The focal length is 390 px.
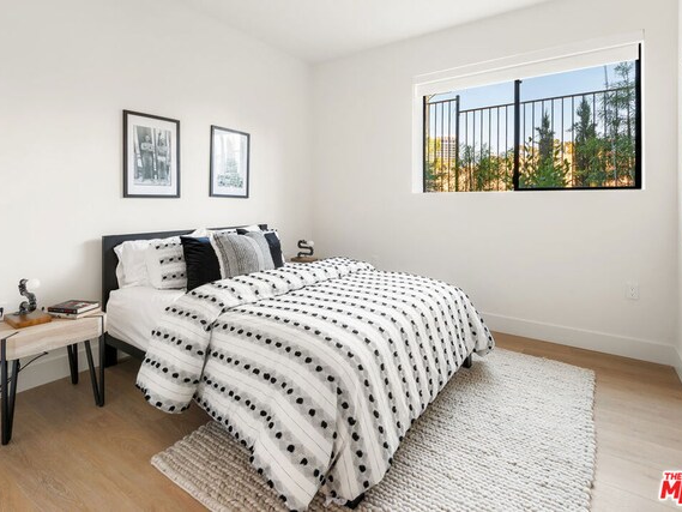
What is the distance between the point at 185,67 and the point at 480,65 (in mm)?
2526

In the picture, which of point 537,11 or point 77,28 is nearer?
point 77,28

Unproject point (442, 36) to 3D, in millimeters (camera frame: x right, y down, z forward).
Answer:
(945, -2041, 3663)

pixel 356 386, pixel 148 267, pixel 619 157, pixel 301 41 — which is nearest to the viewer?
pixel 356 386

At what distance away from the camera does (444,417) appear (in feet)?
6.86

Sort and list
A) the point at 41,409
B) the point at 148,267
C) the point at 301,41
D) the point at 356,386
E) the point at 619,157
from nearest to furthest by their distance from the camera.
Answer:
1. the point at 356,386
2. the point at 41,409
3. the point at 148,267
4. the point at 619,157
5. the point at 301,41

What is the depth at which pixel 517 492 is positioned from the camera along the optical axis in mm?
1552

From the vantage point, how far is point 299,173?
4.46m

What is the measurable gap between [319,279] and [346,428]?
1.26 metres

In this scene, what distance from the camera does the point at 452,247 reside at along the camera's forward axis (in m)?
3.74

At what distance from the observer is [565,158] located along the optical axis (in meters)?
3.39

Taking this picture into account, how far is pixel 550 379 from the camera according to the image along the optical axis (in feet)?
8.42

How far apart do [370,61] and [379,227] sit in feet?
5.69

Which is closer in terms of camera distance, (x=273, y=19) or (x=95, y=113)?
(x=95, y=113)

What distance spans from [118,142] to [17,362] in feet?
5.30

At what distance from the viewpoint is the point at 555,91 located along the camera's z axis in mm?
3394

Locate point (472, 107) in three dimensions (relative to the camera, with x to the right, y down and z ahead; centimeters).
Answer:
(128, -144, 383)

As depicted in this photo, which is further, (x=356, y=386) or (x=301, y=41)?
(x=301, y=41)

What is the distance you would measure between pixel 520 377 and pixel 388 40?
3.27m

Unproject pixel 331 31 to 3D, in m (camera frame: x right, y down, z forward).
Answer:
(-0.09, -2.11, 3.69)

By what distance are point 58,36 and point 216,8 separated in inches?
50.6

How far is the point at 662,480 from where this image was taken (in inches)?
64.9

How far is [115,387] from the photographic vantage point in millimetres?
2432
